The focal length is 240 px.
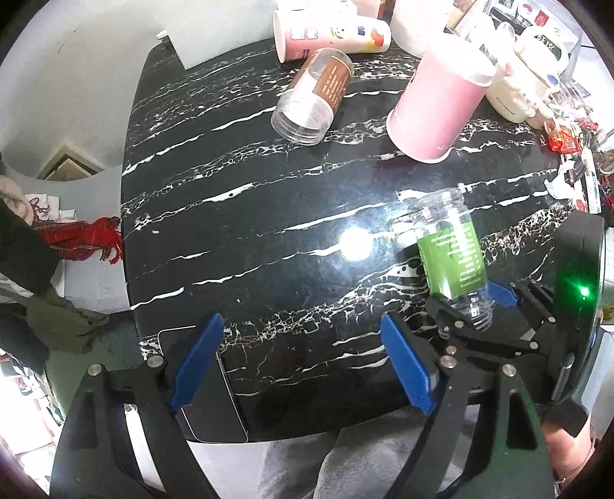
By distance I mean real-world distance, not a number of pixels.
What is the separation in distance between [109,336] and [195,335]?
43.12 inches

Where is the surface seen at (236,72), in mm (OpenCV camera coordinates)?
(-100, -262, 277)

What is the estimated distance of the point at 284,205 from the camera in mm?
236

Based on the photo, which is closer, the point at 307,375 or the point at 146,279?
the point at 307,375

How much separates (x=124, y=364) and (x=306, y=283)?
1079 millimetres

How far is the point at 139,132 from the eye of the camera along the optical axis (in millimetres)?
271

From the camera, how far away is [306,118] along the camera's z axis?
199mm

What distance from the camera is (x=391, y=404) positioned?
0.20m

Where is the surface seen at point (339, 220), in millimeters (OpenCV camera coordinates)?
(36, -25, 230)

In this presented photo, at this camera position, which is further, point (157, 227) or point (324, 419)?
point (157, 227)

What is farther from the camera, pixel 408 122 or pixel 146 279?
pixel 146 279

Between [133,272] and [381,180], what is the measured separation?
0.31 metres

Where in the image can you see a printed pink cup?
(329, 34)

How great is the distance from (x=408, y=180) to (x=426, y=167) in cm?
3.4

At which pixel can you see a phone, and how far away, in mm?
(215, 399), 199 mm

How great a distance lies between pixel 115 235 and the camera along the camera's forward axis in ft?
1.78

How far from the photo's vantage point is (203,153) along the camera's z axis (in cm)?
25.3

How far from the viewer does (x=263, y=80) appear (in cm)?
27.0

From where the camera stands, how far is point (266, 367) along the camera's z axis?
20.9 centimetres
